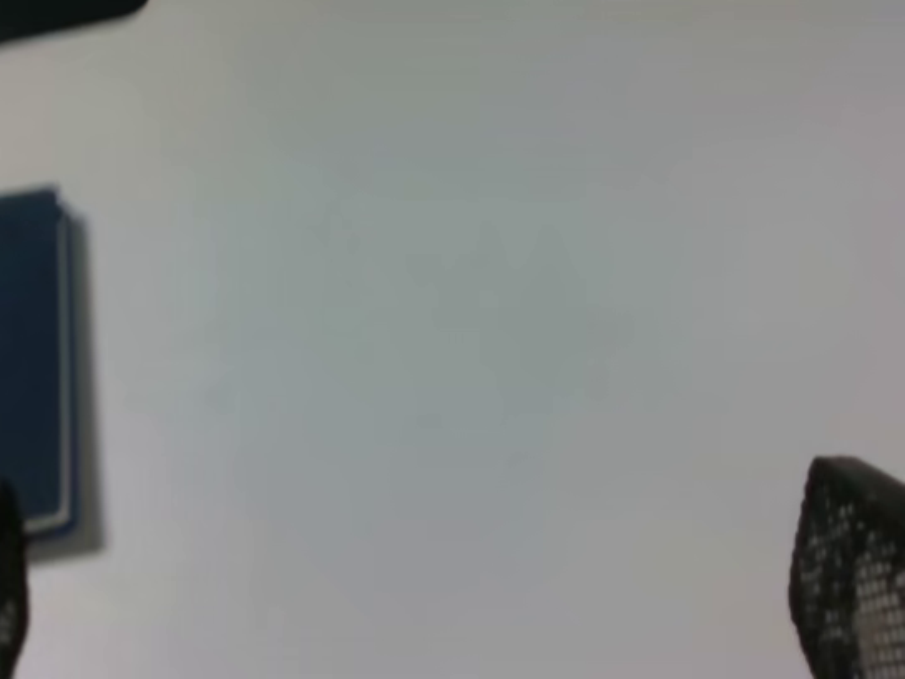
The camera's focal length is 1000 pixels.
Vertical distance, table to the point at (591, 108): 0.0 cm
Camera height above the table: 35.6 cm
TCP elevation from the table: 23.9 cm
